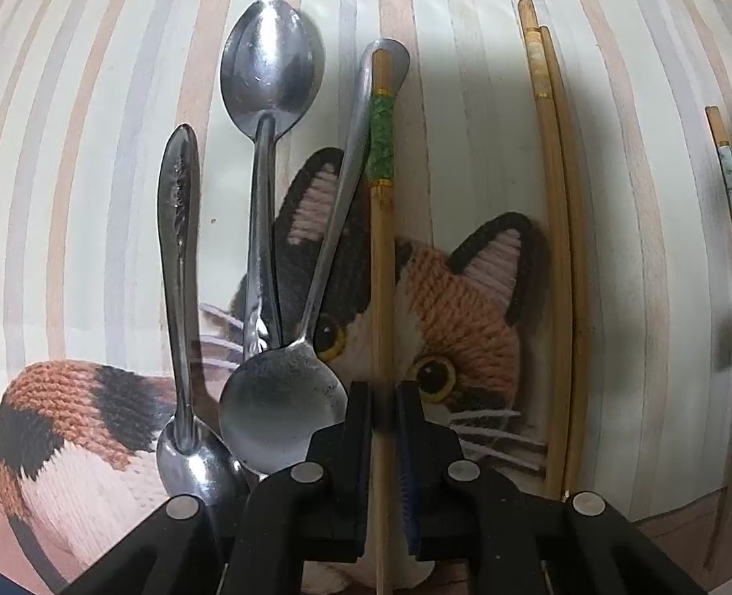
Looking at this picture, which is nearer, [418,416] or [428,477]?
[428,477]

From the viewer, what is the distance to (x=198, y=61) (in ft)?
0.444

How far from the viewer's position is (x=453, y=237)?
13.0 centimetres

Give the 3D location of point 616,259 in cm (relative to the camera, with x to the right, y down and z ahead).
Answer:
(9.2, -1.3, 12.7)

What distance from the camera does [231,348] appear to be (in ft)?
0.433

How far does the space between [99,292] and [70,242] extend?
0.094 ft

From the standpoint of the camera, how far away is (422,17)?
0.132 metres

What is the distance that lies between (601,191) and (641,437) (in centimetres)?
9.7

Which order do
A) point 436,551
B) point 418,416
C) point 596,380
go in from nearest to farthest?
point 436,551 < point 418,416 < point 596,380

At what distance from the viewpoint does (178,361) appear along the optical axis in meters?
0.128

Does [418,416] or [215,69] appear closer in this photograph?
[418,416]

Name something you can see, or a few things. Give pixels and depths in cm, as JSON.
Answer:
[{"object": "knitted calico cat mat", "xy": [463, 315], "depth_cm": 12.9}]

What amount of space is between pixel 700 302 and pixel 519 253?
8.9cm

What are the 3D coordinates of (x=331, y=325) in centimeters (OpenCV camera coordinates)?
(-1.1, 0.9, 12.9)

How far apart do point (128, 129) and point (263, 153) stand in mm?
67

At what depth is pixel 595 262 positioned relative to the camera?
5.02 inches

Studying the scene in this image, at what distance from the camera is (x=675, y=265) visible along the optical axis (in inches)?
4.95

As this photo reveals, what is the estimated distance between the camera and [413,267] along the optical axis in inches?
5.11
